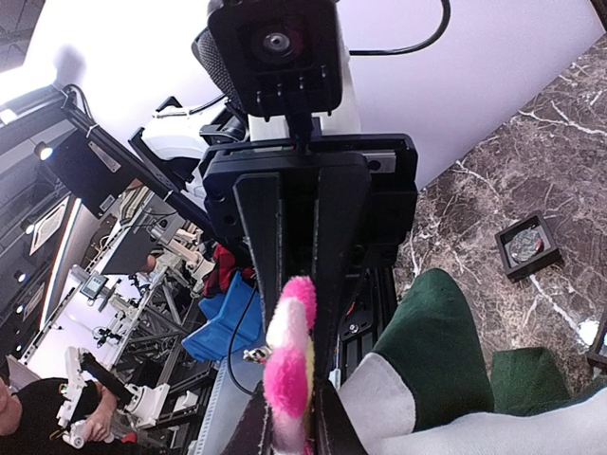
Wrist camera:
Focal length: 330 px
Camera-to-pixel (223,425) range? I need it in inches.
22.8 in or so.
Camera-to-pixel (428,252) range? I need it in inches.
18.7 in or so.
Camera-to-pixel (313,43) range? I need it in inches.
3.5 in or so.
